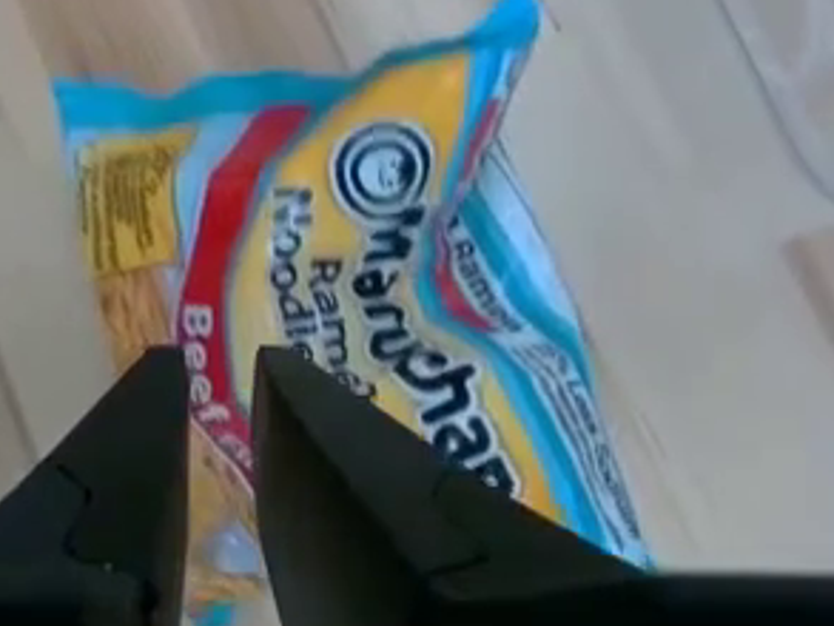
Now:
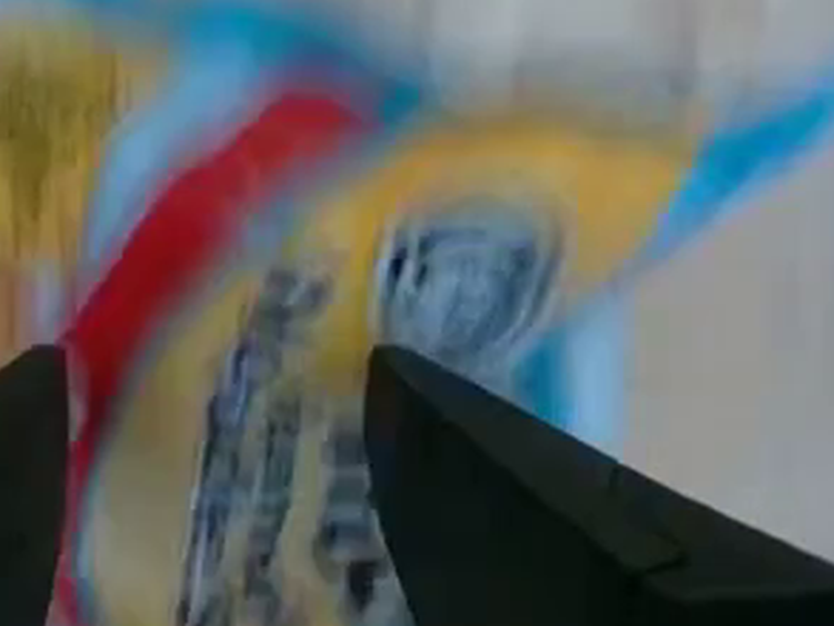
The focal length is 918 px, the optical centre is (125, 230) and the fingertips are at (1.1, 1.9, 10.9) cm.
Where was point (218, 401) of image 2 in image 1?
[276, 269]
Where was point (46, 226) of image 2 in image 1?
[157, 237]
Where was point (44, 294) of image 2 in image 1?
[168, 273]
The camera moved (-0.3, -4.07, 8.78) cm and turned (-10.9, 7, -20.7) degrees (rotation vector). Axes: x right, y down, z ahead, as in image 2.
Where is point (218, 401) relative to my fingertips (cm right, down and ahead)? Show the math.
Match in image 1: (276, 269)
Lens distortion: small
Without the rotation = (276, 269) rotated by (10.9, -7, 20.7) degrees = (173, 128)
Shift in y = 128 - 401 = -273 px
Pixels from centre = 128 - 230 = -102 px
Depth = (focal length * move down - pixels from centre * move ahead) / shift = (918 * (-4.07) - (-102) * 8.78) / (-273) = (-3736.26 - (-895.56)) / (-273) = -2840.7 / (-273) = 10.4 cm
Right of the camera = (x - centre x) * depth / focal length = (218 - 125) * 10.4 / 918 = 1.1 cm
Down from the camera = (y - centre y) * depth / focal length = (401 - 230) * 10.4 / 918 = 1.9 cm
From the fingertips = (right, down, depth) - fingertips = (1.1, 1.9, 10.4) - (1.1, 1.9, 10.9) = (0.0, 0.0, -0.5) cm
Between the fingers? yes
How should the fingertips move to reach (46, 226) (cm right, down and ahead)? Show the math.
Match in image 1: (157, 237)
Lens distortion: small
Without the rotation = (157, 237) rotated by (10.9, -7, 20.7) degrees = (73, 55)
Shift in y = 55 - 226 = -171 px
Pixels from centre = 55 - 230 = -175 px
Depth = (focal length * move down - pixels from centre * move ahead) / shift = (918 * (-4.07) - (-175) * 8.78) / (-171) = (-3736.26 - (-1536.5)) / (-171) = -2199.76 / (-171) = 12.9 cm
Right of the camera = (x - centre x) * depth / focal length = (46 - 125) * 12.9 / 918 = -1.1 cm
Down from the camera = (y - centre y) * depth / focal length = (226 - 230) * 12.9 / 918 = -0.1 cm
From the fingertips = (right, down, depth) - fingertips = (-1.1, -0.1, 12.9) - (1.1, 1.9, 10.9) = (-2.2, -2.0, 2.0) cm
Between the fingers? no
